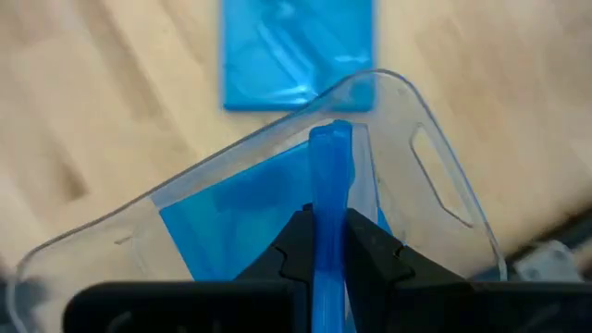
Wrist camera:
- measured depth of pixel (x=472, y=25): 29cm
- pixel (x=493, y=277) camera depth: 29cm
- less depth (pixel (x=100, y=141) vs pixel (x=478, y=117)): pixel (x=100, y=141)
- spatial distance pixel (x=524, y=272) to pixel (x=71, y=101): 42cm
- lens-to-pixel (x=429, y=204) distance: 29cm
- camera range to pixel (x=524, y=272): 27cm
